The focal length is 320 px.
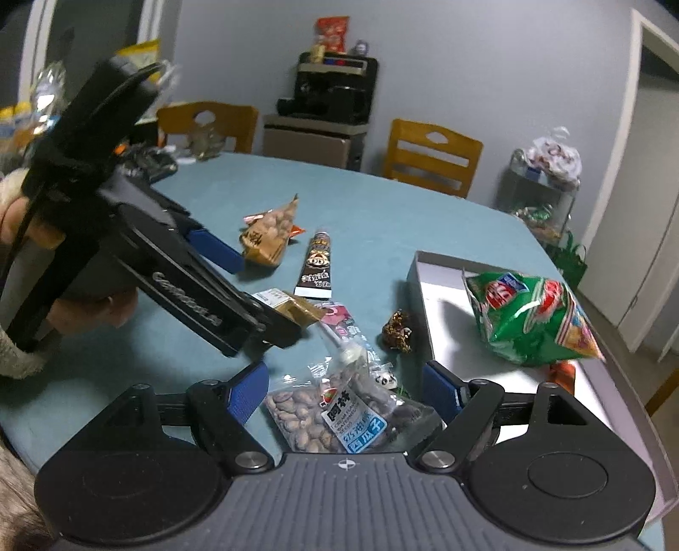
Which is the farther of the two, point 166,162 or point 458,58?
point 458,58

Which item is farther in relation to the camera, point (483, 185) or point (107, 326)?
point (483, 185)

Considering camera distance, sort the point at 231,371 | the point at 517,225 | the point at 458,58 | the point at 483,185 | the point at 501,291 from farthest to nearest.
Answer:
1. the point at 483,185
2. the point at 458,58
3. the point at 517,225
4. the point at 501,291
5. the point at 231,371

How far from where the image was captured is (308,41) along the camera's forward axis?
4.275 ft

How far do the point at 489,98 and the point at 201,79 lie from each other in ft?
5.149

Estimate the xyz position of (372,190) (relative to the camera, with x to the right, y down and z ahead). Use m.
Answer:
(0.057, -0.219, 0.659)

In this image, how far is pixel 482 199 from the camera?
151.9 cm

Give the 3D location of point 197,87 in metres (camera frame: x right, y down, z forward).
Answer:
(-0.852, -1.173, 1.390)

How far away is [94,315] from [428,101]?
1.630m

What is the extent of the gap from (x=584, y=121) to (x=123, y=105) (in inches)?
73.01

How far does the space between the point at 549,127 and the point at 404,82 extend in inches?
30.63

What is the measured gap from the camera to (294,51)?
1.347m

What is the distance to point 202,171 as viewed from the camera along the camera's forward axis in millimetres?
651

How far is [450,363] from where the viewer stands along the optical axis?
254 millimetres

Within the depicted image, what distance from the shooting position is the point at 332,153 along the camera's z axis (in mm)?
1248

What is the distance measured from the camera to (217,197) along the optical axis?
50.9 centimetres

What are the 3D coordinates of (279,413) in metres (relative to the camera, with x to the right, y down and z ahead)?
(-0.042, 0.077, 0.186)

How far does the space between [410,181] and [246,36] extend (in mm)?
1308

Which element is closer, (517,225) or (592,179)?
(517,225)

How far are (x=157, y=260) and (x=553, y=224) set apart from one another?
1650 mm

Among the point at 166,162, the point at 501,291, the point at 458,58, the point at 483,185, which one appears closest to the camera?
the point at 501,291

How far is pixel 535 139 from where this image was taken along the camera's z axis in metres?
1.263

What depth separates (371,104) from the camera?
1.381 metres
